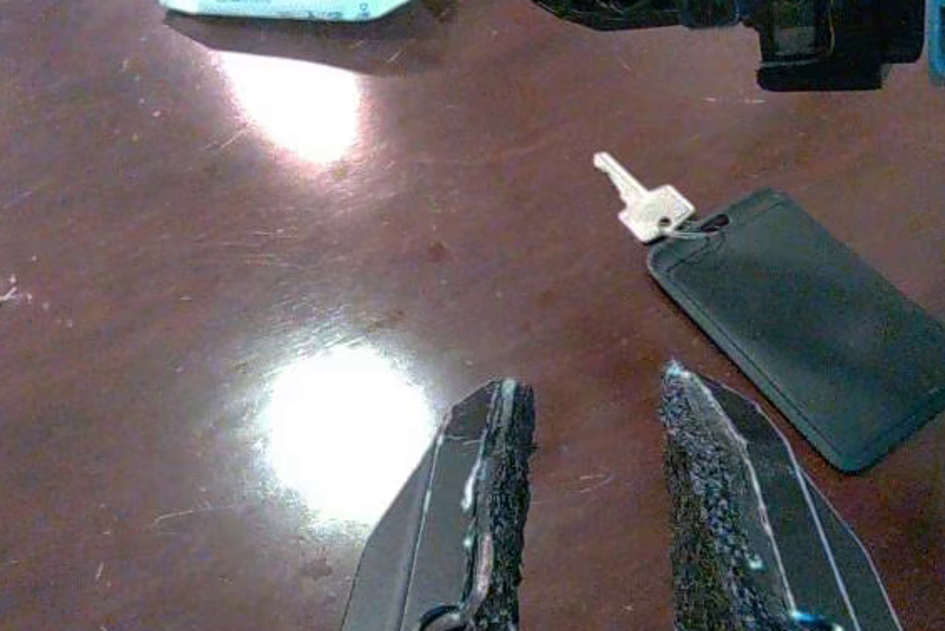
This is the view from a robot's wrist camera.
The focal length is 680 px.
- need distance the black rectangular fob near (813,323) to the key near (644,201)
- 8.1 cm.
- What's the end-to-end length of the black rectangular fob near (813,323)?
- 10.4 cm.
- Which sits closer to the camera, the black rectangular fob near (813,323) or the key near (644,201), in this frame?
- The black rectangular fob.
